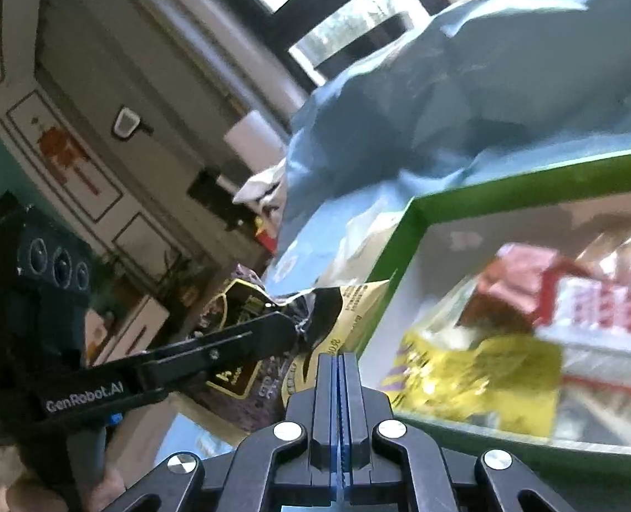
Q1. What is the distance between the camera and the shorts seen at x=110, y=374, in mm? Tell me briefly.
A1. The camera can't see the shorts from here.

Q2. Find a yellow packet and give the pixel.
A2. x=479, y=377

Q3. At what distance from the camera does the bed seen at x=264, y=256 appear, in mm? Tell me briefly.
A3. I don't see a bed.

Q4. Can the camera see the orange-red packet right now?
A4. yes

